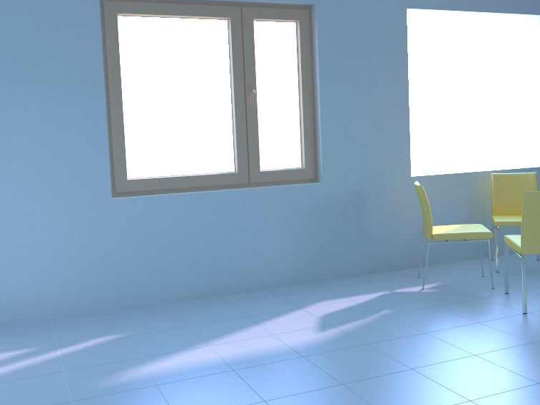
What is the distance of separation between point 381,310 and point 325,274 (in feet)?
2.87

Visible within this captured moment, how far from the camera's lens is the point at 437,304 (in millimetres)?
3846

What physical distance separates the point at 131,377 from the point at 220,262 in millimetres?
1476

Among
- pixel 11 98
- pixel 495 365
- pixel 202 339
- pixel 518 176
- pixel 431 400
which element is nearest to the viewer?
pixel 431 400

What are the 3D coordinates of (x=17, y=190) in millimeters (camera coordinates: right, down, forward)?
(-1489, -70, 3771)

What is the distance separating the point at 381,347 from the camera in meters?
3.12

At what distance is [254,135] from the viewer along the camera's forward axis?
436cm

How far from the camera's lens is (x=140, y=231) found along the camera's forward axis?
406cm

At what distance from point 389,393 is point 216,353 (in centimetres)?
96

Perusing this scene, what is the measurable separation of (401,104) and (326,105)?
63 centimetres

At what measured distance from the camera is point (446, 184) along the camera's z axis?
494 centimetres

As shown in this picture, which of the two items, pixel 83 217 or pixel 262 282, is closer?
pixel 83 217

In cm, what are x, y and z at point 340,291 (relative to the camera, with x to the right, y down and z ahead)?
(48, 60, 426)

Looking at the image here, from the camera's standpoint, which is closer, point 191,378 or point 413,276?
point 191,378

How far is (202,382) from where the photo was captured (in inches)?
110

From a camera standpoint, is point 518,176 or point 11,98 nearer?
point 11,98

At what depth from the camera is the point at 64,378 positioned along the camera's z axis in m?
2.92

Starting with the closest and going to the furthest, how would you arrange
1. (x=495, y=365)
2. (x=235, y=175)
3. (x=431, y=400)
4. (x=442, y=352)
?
(x=431, y=400) → (x=495, y=365) → (x=442, y=352) → (x=235, y=175)

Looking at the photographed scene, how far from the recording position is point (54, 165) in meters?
3.84

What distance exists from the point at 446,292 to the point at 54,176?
257 cm

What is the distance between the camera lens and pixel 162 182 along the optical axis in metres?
4.15

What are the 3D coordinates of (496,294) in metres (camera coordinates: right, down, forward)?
(1.44, 0.59, 3.99)

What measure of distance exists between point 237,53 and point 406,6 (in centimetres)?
139
